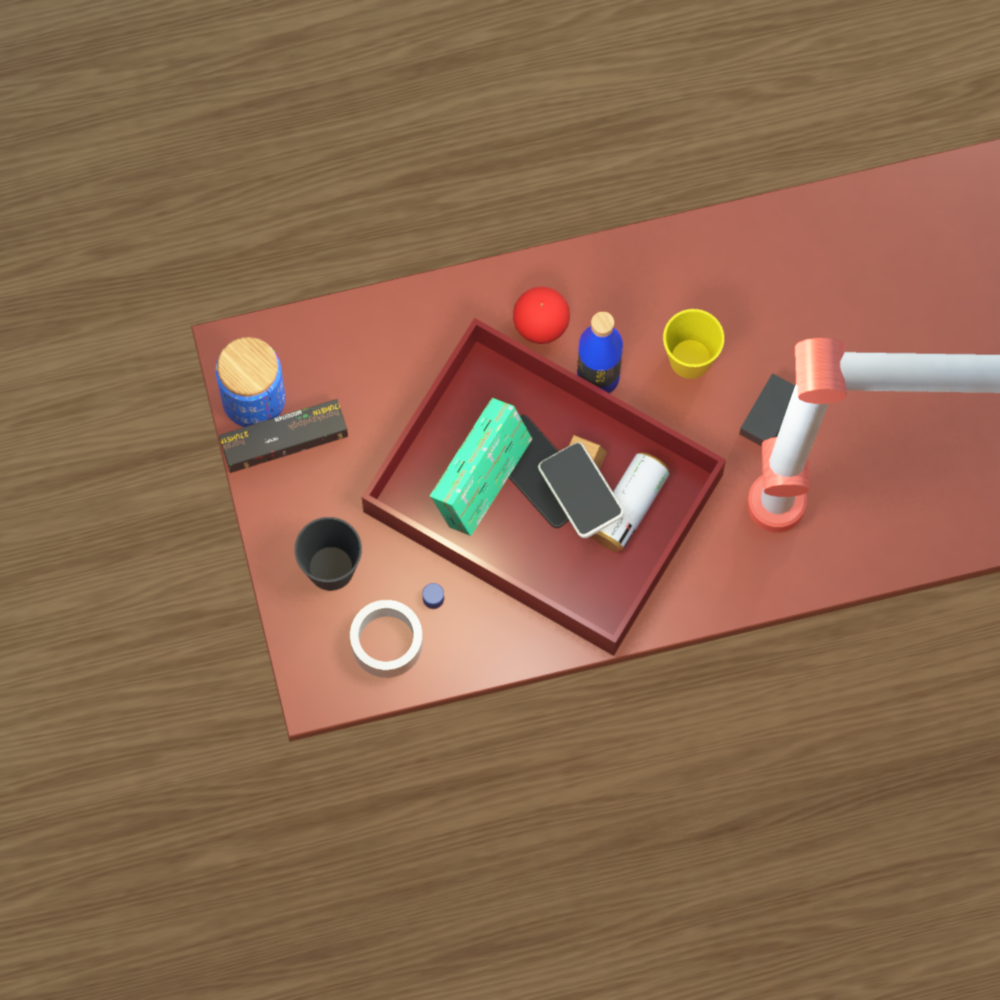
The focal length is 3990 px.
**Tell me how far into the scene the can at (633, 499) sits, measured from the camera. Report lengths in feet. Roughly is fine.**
I'd say 18ft.

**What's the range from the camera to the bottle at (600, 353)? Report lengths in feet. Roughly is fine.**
Approximately 18ft.

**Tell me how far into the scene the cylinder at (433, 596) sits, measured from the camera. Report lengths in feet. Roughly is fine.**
Looks like 18ft.

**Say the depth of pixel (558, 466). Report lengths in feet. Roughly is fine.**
18ft.

